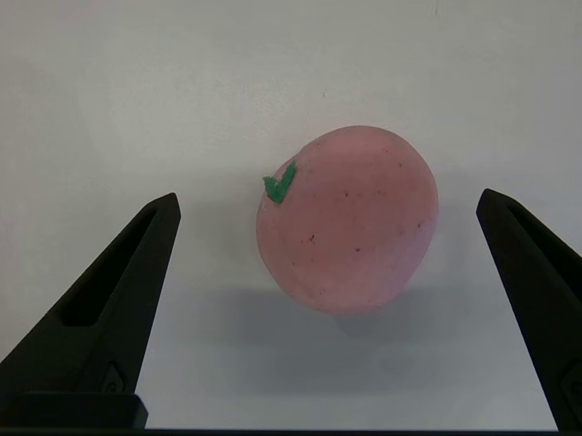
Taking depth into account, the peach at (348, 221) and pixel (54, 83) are 148 mm apart.
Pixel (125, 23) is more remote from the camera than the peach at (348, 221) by 29 mm.
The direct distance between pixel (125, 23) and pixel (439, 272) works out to 192 mm.
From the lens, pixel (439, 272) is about 199 mm away.
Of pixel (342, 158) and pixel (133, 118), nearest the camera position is pixel (342, 158).
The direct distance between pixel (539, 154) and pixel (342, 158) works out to 115 mm.
